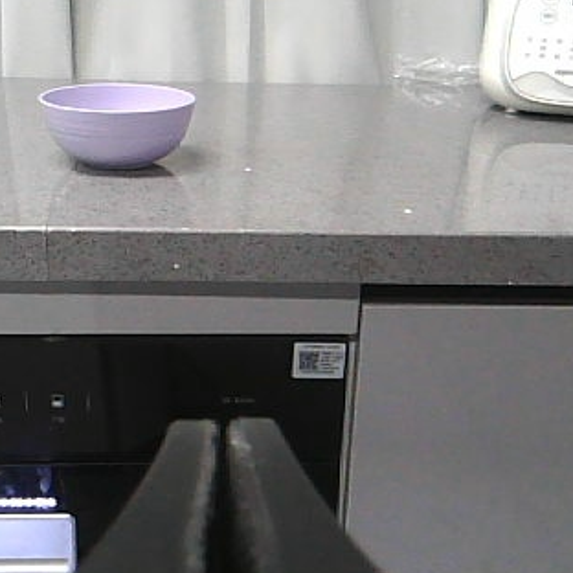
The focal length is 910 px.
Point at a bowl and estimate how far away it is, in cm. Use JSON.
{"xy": [109, 123], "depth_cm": 72.4}
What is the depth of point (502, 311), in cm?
67.2
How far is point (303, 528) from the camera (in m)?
0.09
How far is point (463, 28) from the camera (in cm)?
122.9
